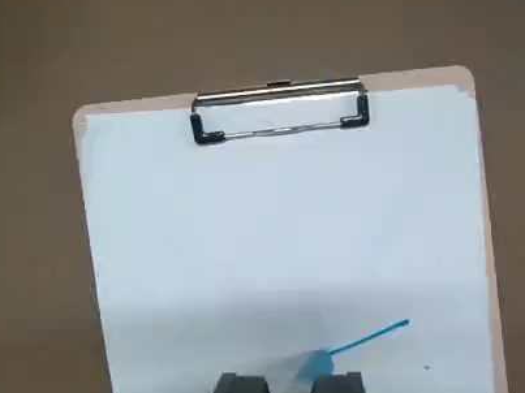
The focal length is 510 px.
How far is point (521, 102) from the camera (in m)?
0.29
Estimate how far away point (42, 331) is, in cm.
26.9
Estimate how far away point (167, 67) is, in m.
0.27
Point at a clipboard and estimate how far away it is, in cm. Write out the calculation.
Location: (271, 221)
Edge pixels: (99, 308), (494, 267)
Span in the image = sqrt((494 - 99)**2 + (308 - 267)**2) = 397 px
Actual span ~ 22.1 cm
Distance = focal length * actual span / span in the image = 510 * 22.1 / 397 = 28.4 cm
